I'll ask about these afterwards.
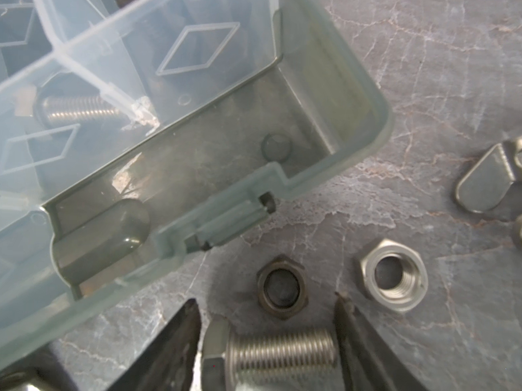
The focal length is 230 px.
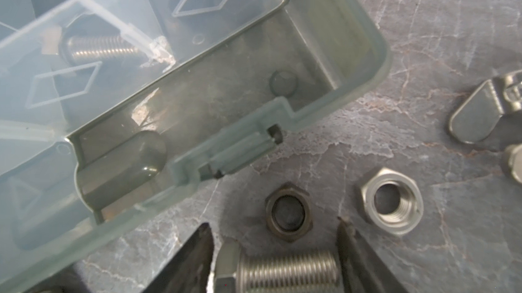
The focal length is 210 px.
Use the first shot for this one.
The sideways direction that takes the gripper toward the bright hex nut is right.
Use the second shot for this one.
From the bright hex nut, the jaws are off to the left as seen in the photo.
